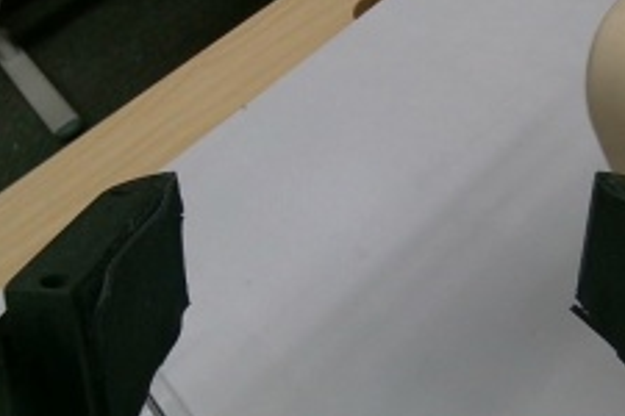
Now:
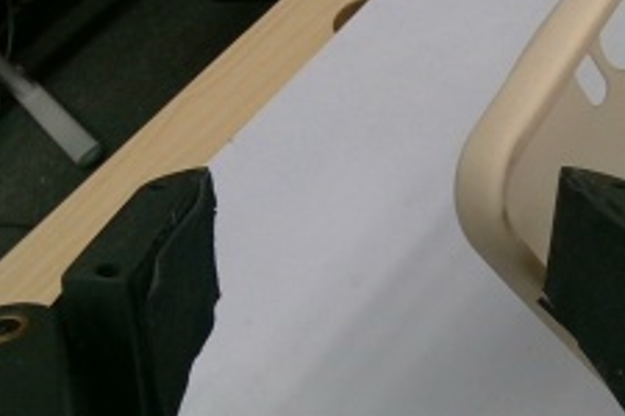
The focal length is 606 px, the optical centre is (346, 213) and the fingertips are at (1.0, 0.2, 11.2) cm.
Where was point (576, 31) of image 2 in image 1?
out of view
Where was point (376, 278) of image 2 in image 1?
[383, 251]
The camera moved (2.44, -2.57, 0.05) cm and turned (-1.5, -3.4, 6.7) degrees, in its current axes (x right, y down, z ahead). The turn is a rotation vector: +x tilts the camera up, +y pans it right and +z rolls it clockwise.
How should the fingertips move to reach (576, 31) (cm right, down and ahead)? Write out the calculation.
Match in image 1: out of view, so can't triangulate
Depth ≈ 10.0 cm
Right of the camera = (x − centre x) × depth ÷ focal length = (576 − 346) × 10.0 ÷ 606 = 3.8 cm
Down from the camera = (y − centre y) × depth ÷ focal length = (31 − 213) × 10.0 ÷ 606 = -3.0 cm
From the fingertips = (right, down, depth) − fingertips = (3.8, -3.0, 10.0) − (1.0, 0.2, 11.2) = (2.8, -3.2, -1.2) cm
Would the fingertips close on that exact spot? no
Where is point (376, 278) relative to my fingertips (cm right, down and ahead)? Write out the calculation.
Match in image 1: (383, 251)
Lens distortion: small
Without the rotation = (383, 251) rotated by (1.5, 3.4, -6.7) degrees = (422, 229)
Disparity in y = 229 − 278 = -49 px
Pixels from centre = 229 − 213 = 16 px
Depth = (focal length × move down − pixels from centre × move ahead) ÷ disparity = (606 × (-2.57) − 16 × 0.05) ÷ (-49) = (-1557.42 − 0.8) ÷ (-49) = -1558.22 ÷ (-49) = 31.8 cm
Right of the camera = (x − centre x) × depth ÷ focal length = (376 − 346) × 31.8 ÷ 606 = 1.6 cm
Down from the camera = (y − centre y) × depth ÷ focal length = (278 − 213) × 31.8 ÷ 606 = 3.4 cm
From the fingertips = (right, down, depth) − fingertips = (1.6, 3.4, 31.8) − (1.0, 0.2, 11.2) = (0.6, 3.2, 20.6) cm
Would the fingertips close on that exact spot? no
